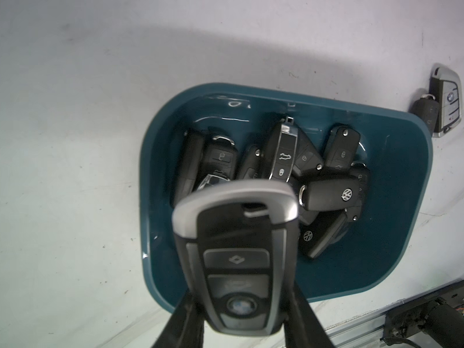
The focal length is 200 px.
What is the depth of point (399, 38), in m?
0.21
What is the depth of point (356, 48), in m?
0.20
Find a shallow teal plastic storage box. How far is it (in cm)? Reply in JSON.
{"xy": [239, 111], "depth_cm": 17.3}
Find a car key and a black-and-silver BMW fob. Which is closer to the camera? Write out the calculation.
Car key: at (245, 267), depth ≈ 6.3 cm
Black-and-silver BMW fob: at (280, 148), depth ≈ 16.2 cm
Compare the depths: 6.3 < 16.2
Closer to the camera: car key
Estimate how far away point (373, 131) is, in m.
0.21
